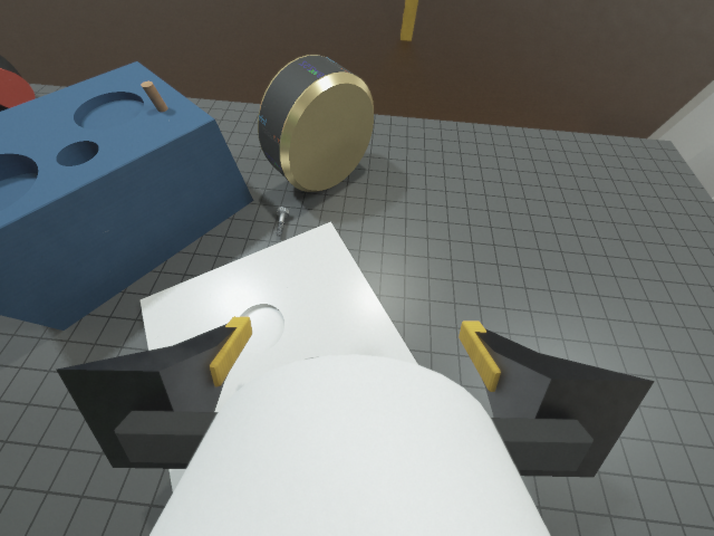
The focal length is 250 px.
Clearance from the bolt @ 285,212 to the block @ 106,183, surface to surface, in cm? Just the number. 2.7
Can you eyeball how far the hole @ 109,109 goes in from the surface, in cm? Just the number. 0.5
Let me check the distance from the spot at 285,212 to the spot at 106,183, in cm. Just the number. 10.0
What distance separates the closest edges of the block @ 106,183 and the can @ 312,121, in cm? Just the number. 2.0
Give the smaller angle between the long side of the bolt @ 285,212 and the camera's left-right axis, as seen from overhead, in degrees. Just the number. 88
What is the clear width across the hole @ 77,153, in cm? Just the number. 2.0
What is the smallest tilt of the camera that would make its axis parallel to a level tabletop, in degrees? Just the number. 63
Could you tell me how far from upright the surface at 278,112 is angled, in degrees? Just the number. 43
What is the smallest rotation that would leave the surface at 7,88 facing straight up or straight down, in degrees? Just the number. 90
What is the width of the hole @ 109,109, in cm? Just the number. 3.8
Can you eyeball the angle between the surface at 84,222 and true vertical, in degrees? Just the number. 0
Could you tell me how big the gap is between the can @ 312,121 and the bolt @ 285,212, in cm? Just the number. 1.7
